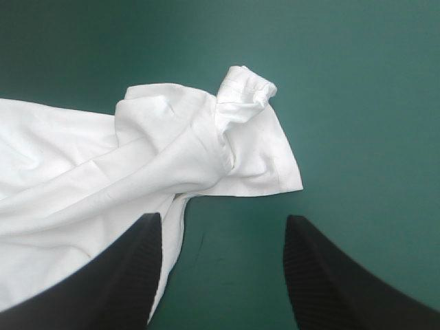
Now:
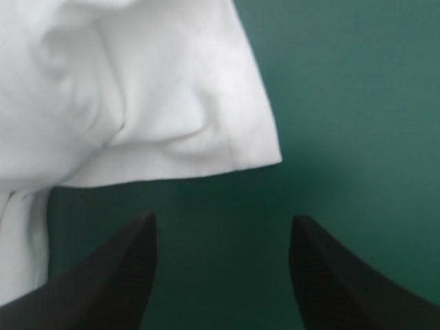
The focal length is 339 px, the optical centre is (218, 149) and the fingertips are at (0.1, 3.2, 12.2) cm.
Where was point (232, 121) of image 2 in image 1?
[279, 168]
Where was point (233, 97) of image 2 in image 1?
[279, 158]
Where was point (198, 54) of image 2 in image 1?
[262, 139]
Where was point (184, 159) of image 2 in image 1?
[255, 186]
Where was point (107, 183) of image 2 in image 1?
[220, 194]
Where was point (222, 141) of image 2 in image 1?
[274, 178]
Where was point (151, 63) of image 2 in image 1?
[243, 141]
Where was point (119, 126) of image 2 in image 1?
[232, 167]
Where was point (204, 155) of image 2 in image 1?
[265, 184]
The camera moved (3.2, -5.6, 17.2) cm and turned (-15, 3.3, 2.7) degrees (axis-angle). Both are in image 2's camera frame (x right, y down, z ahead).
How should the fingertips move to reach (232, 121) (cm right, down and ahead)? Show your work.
In image 1: (279, 168)
Lens distortion: small
Corrected for the turn = (279, 168) rotated by (15, -3.3, -2.7) degrees = (259, 76)
Disparity in y = 76 - 121 = -45 px
Pixels from centre = 76 - 149 = -73 px
Depth = (focal length · move down - pixels from centre · move ahead) / disparity = (339 · (-5.6) - (-73) · 17.2) / (-45) = (-1898.4 - (-1255.6)) / (-45) = -642.8 / (-45) = 14.3 cm
Right of the camera = (x - centre x) · depth / focal length = (232 - 218) · 14.3 / 339 = 0.6 cm
Down from the camera = (y - centre y) · depth / focal length = (121 - 149) · 14.3 / 339 = -1.2 cm
From the fingertips = (right, down, depth) - fingertips = (0.6, -1.2, 14.3) - (0.1, 3.2, 12.2) = (0.5, -4.4, 2.1) cm
Between the fingers? no
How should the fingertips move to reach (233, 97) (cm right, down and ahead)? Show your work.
In image 1: (279, 158)
Lens distortion: small
Corrected for the turn = (279, 158) rotated by (15, -3.3, -2.7) degrees = (259, 66)
Disparity in y = 66 - 97 = -31 px
Pixels from centre = 66 - 149 = -83 px
Depth = (focal length · move down - pixels from centre · move ahead) / disparity = (339 · (-5.6) - (-83) · 17.2) / (-31) = (-1898.4 - (-1427.6)) / (-31) = -470.8 / (-31) = 15.2 cm
Right of the camera = (x - centre x) · depth / focal length = (233 - 218) · 15.2 / 339 = 0.7 cm
Down from the camera = (y - centre y) · depth / focal length = (97 - 149) · 15.2 / 339 = -2.3 cm
From the fingertips = (right, down, depth) - fingertips = (0.7, -2.3, 15.2) - (0.1, 3.2, 12.2) = (0.6, -5.5, 3.0) cm
Between the fingers? no
